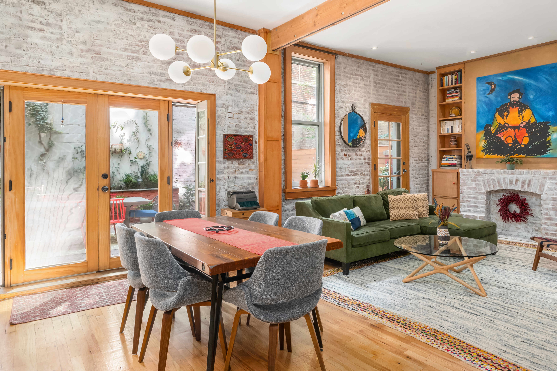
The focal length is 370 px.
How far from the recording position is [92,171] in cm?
446

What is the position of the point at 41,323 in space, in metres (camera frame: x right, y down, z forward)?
(-1.93, 1.13, 3.28)

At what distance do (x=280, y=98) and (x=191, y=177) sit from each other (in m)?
1.70

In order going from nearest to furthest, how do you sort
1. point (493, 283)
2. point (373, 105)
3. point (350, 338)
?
point (350, 338), point (493, 283), point (373, 105)

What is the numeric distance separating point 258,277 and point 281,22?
4.04 meters

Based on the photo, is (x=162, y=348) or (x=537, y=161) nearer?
(x=162, y=348)

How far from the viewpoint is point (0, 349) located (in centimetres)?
286

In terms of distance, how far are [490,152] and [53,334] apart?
6601mm

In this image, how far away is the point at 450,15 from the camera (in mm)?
4537

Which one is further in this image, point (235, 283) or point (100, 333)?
point (235, 283)

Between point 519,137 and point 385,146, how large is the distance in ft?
7.49

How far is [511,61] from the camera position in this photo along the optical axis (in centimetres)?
593

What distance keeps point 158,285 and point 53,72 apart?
2.94 metres

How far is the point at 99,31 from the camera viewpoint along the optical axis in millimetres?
4211

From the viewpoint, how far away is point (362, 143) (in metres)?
6.63

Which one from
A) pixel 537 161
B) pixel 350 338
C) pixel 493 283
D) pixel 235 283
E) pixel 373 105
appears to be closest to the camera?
pixel 350 338

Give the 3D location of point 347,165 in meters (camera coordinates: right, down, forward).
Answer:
(1.24, -0.35, 6.48)

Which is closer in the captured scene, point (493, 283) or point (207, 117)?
point (493, 283)

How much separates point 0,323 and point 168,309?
196 cm

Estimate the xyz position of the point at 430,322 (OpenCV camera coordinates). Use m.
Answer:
(1.24, 1.10, 2.96)

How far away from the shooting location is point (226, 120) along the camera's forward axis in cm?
508

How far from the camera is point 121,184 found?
15.2 ft

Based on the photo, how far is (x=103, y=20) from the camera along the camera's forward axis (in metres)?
4.23
